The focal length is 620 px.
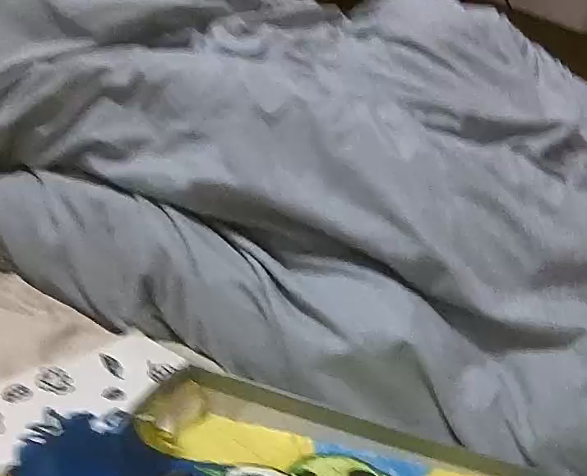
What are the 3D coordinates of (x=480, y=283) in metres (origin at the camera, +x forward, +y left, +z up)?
(0.476, -0.149, -0.035)

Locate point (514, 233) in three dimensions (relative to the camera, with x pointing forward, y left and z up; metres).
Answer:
(0.496, -0.184, 0.006)

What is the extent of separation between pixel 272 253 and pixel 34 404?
0.236 m

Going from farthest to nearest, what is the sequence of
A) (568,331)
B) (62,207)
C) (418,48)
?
1. (418,48)
2. (62,207)
3. (568,331)

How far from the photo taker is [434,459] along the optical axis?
16.56 inches

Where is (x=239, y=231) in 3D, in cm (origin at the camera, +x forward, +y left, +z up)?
(54.5, 4.8, 0.6)

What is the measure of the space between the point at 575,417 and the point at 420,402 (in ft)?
0.386

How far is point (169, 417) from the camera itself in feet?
1.339

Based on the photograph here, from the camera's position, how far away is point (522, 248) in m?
0.492

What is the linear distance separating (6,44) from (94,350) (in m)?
0.402

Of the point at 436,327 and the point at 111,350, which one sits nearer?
the point at 436,327

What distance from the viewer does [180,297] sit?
0.513m

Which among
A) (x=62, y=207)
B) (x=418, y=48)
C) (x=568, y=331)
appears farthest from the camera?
(x=418, y=48)

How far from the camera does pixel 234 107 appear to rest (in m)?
0.559

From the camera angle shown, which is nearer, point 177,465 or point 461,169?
point 177,465

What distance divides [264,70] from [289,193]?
0.144 meters

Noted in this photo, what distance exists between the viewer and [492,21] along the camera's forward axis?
2.302 feet

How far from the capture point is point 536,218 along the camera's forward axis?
504 mm

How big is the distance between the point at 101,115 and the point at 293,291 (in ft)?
0.942

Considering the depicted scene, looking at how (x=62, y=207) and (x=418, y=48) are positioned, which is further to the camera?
(x=418, y=48)

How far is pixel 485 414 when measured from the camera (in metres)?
0.430

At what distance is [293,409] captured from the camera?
0.438 metres

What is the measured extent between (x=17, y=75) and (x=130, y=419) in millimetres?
457
